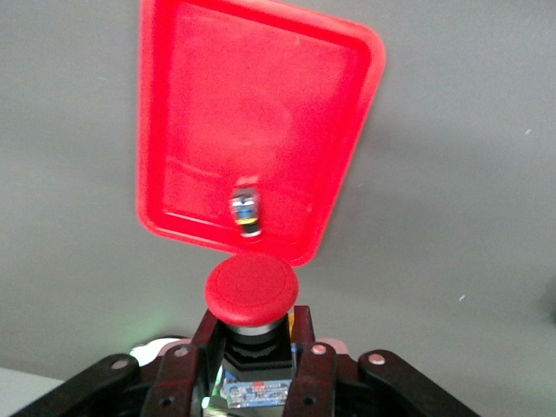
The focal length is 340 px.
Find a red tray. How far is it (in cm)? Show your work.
Position in the image: (257, 89)
Opposite edges: (140, 103), (354, 147)
Span in the image = √((354 - 140)² + (147 - 103)²) = 218 px
Real span ≈ 26.5 cm
Depth = focal length · real span / span in the image = 340 · 26.5 / 218 = 41.3 cm
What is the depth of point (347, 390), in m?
0.106
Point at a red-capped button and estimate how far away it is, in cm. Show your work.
Position in the image: (252, 290)
Opposite edges: (205, 290), (298, 290)
Span in the image = 298 - 205 = 93 px
Real span ≈ 3.8 cm
Depth = focal length · real span / span in the image = 340 · 3.8 / 93 = 13.9 cm
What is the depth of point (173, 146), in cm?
45.9
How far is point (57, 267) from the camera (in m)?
0.592
